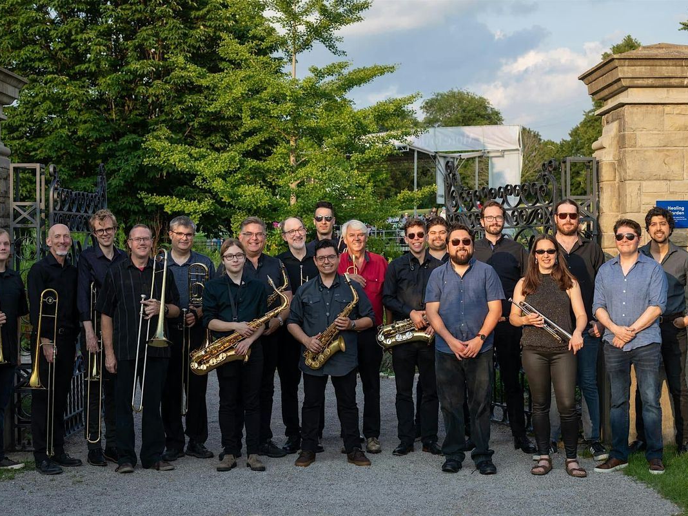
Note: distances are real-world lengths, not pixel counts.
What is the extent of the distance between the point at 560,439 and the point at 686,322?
5.35ft

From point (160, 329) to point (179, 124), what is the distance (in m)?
20.4

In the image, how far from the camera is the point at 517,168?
34.6m

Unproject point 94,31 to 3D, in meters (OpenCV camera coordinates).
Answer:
(-7.62, -6.92, 25.51)

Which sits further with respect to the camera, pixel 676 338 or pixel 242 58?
pixel 242 58

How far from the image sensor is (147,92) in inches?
996

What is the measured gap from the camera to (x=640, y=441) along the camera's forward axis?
7.29 metres

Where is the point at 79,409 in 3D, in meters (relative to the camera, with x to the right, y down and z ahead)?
(-2.72, 1.56, 8.60)

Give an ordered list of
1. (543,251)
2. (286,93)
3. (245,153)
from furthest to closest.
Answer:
1. (245,153)
2. (286,93)
3. (543,251)

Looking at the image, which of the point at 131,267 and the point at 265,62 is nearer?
the point at 131,267

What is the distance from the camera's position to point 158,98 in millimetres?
25776

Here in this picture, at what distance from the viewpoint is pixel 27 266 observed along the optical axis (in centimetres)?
1428

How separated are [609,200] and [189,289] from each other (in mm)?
3849

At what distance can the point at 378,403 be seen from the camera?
7.44 m

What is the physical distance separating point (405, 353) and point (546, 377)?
1259 millimetres

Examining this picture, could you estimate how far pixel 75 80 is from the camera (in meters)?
26.7

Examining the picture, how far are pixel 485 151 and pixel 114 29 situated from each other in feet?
44.8

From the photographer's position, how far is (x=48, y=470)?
6724 mm

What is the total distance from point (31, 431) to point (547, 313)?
4846 mm

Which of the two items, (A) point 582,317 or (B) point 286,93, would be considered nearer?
(A) point 582,317

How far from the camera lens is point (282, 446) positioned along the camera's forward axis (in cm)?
783

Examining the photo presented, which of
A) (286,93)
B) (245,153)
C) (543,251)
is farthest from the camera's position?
(245,153)

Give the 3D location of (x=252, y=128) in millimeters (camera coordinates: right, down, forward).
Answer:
(-2475, -3495, 22662)
